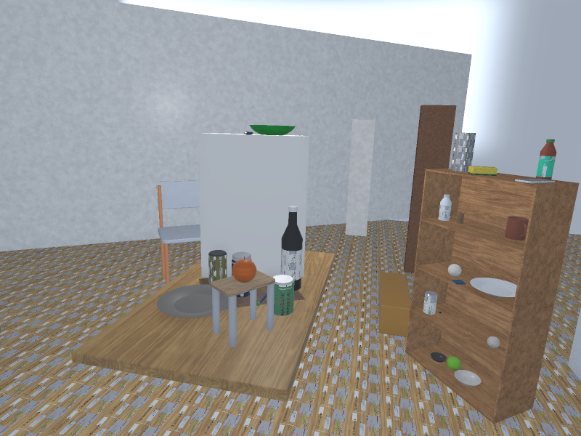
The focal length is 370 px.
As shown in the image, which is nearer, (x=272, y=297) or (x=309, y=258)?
(x=272, y=297)

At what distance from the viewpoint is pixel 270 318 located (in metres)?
1.054

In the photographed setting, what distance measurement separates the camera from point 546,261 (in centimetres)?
159.3

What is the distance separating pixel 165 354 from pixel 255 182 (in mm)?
663

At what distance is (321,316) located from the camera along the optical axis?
266.0cm

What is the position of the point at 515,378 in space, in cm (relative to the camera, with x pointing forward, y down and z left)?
(169.7, 73.3, -102.9)

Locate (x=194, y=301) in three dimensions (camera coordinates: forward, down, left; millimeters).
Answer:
(1217, 275, 313)

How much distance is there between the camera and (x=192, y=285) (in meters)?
1.316

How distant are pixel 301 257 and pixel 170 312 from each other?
1.545 ft

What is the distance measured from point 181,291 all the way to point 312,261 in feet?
1.965

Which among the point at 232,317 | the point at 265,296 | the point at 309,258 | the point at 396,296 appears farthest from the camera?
the point at 396,296

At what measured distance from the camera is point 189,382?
2.868ft

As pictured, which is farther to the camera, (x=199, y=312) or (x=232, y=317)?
(x=199, y=312)

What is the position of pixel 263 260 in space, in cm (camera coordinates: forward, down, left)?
(143.1, 16.4, 10.2)

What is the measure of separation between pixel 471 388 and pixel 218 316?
1.584 m

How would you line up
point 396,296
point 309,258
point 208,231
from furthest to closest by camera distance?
1. point 396,296
2. point 309,258
3. point 208,231

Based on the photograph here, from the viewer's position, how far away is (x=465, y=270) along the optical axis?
81.37 inches

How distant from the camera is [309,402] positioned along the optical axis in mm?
1814

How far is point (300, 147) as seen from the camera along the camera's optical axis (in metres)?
1.343

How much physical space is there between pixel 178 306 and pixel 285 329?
0.364 m

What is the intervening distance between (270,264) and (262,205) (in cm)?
23.4

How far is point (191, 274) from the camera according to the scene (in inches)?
57.37
